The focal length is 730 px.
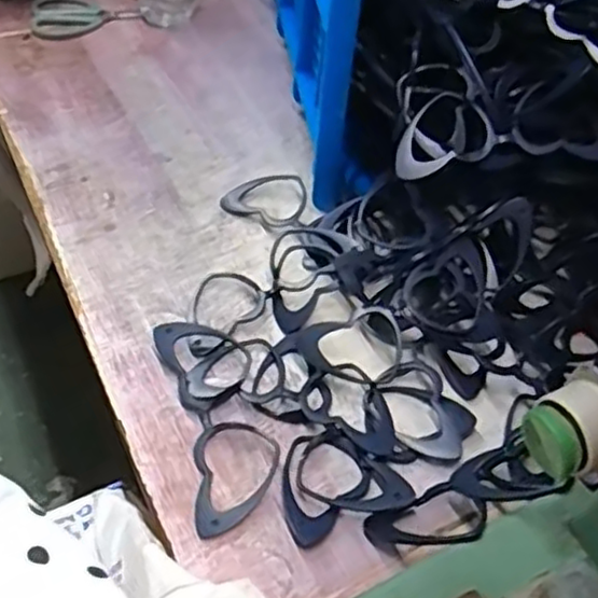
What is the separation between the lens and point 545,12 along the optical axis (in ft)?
1.59

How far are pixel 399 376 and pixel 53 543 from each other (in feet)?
0.99

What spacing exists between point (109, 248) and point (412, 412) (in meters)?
0.27

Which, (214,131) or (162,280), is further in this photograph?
(214,131)

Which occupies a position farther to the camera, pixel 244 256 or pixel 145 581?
pixel 244 256

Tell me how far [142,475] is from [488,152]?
322 mm

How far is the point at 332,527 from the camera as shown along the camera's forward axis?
1.565 feet

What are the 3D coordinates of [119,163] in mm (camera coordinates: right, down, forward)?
(-168, -127, 663)

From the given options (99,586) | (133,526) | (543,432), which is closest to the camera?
(543,432)

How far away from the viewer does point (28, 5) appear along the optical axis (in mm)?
798

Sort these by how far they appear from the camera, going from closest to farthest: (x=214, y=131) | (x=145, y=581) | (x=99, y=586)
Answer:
(x=99, y=586) → (x=145, y=581) → (x=214, y=131)

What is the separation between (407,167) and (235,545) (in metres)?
0.28

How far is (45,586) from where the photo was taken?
283mm

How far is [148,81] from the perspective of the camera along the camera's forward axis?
73.3 centimetres

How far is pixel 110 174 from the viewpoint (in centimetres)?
65.2

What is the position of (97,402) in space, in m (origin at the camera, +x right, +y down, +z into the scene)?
(-0.361, 0.183, 1.303)

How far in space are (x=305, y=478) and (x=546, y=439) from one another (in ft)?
1.00

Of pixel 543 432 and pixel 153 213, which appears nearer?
pixel 543 432

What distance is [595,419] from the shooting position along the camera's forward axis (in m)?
0.20

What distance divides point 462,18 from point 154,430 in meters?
0.36

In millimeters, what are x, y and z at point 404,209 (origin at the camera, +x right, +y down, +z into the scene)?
(87, -75, 605)

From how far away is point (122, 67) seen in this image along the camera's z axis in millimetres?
746

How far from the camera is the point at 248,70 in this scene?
76.5cm
